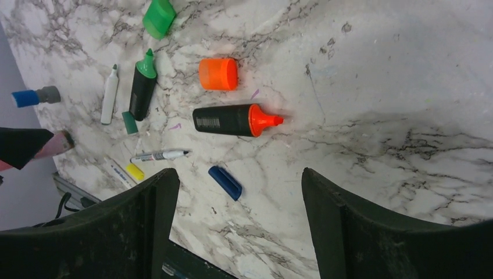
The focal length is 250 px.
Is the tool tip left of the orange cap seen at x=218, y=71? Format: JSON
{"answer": false}
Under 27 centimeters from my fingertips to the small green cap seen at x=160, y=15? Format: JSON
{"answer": true}
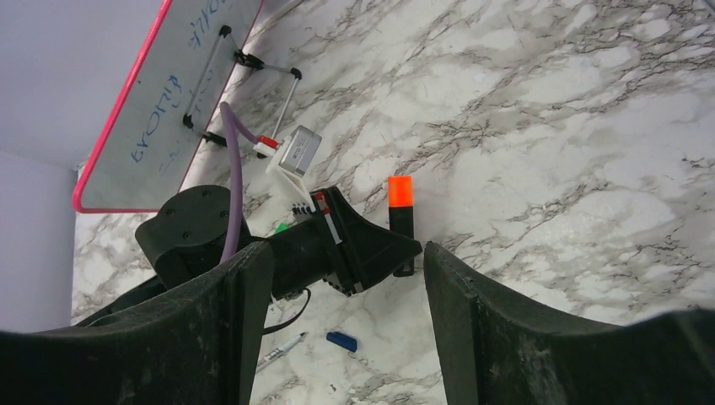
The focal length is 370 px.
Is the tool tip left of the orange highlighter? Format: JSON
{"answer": true}
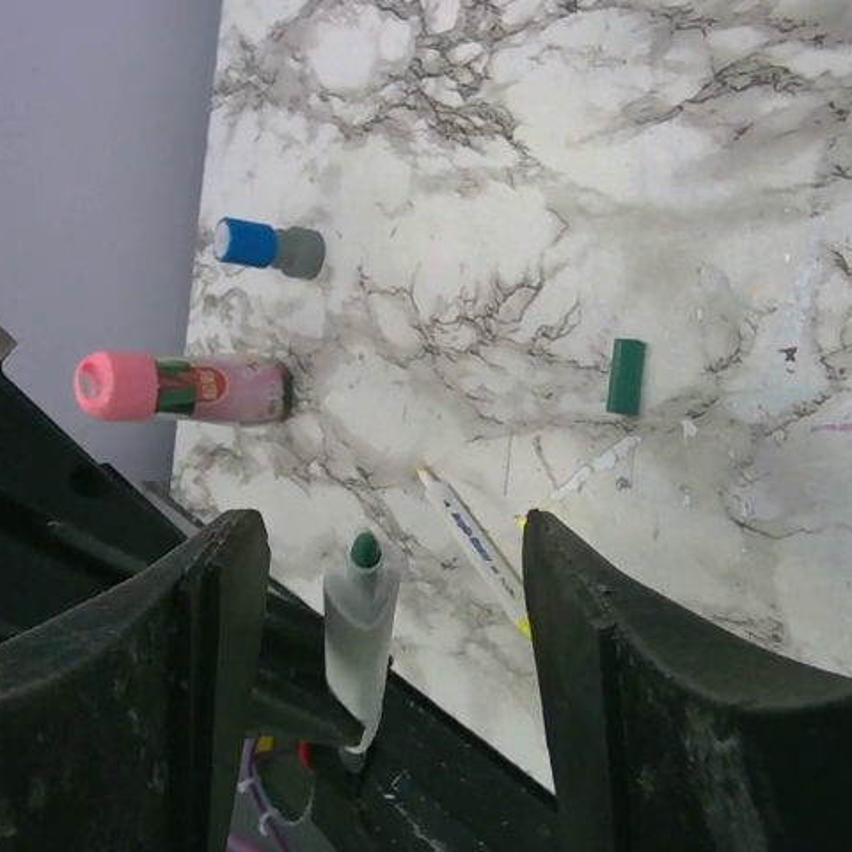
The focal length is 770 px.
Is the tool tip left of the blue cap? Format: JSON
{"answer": false}
